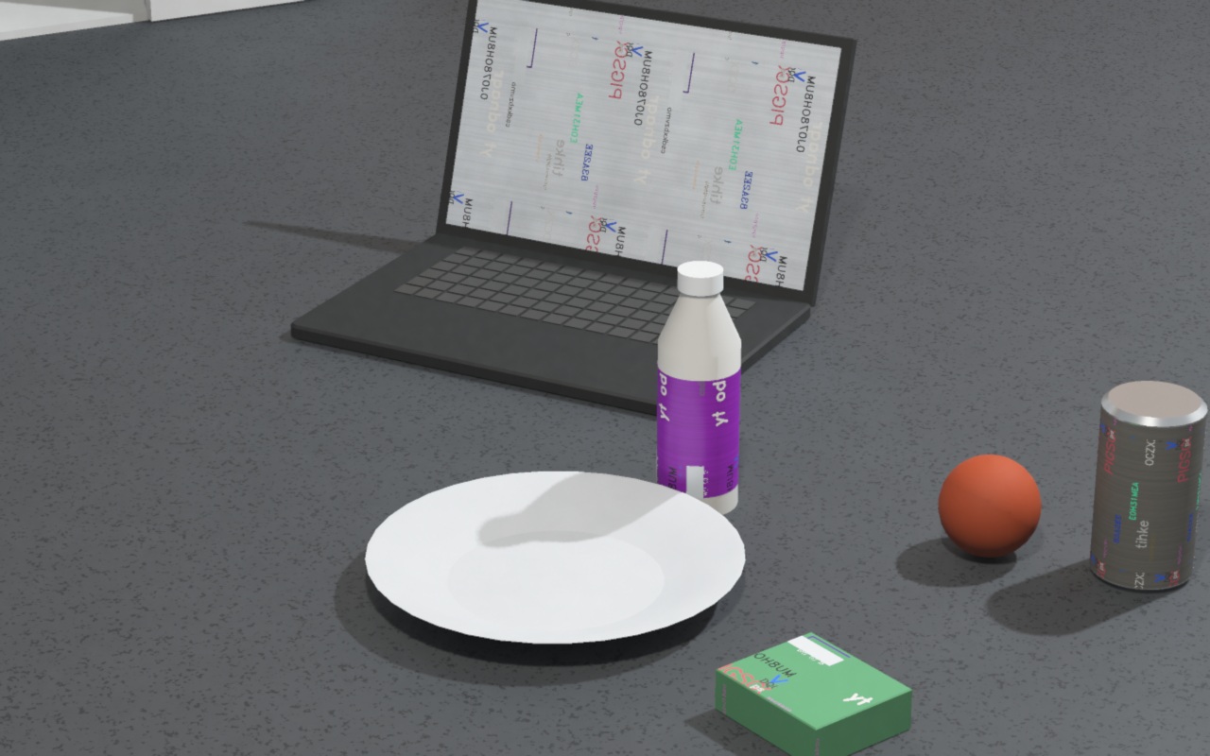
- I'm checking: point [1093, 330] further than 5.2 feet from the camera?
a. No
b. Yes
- b
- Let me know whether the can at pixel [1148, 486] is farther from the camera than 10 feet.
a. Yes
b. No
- b
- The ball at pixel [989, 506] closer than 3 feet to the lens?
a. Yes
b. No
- b
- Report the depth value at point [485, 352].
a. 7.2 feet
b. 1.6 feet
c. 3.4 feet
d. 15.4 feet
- a
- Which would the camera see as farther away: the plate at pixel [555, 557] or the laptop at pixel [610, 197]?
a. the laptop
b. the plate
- a
